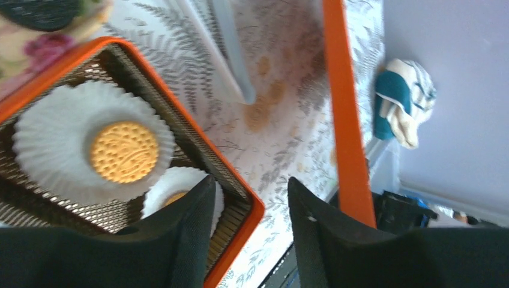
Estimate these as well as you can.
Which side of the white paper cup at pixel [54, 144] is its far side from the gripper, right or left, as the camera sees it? Left
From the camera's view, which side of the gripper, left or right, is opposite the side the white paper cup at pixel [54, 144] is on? Right
